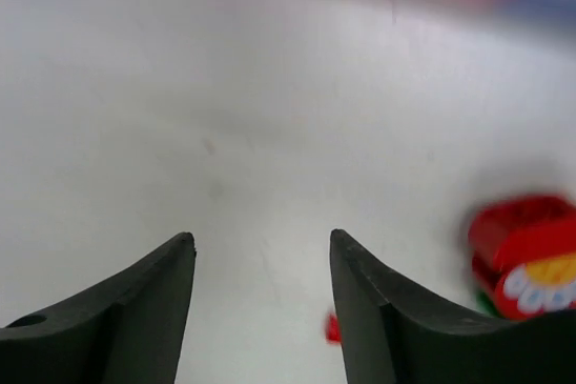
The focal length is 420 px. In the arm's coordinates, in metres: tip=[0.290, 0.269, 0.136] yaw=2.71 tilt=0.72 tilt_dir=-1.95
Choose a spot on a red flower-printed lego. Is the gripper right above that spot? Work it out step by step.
Red flower-printed lego: pixel (537, 257)
Spot straight below the gripper: (278, 187)
Gap right in the image ≈ 0.143 m
Gap up in the image ≈ -0.034 m
Image right, in the arm's axes = (cos(yaw), sin(yaw)) = (cos(2.71), sin(2.71)) = (-0.908, 0.418)
Image up, in the arm's axes = (-sin(yaw), cos(yaw)) = (-0.418, -0.908)
Move = gap right × image right + gap up × image up = 0.143 × (-0.908, 0.418) + (-0.034) × (-0.418, -0.908) = (-0.116, 0.091) m
New position = tip + move = (0.290, 0.269) + (-0.116, 0.091) = (0.174, 0.360) m
Length of the move = √((-0.116)² + 0.091²) = 0.147 m
Lined up (within 0.02 m)? 0.147 ≥ 0.02, so no
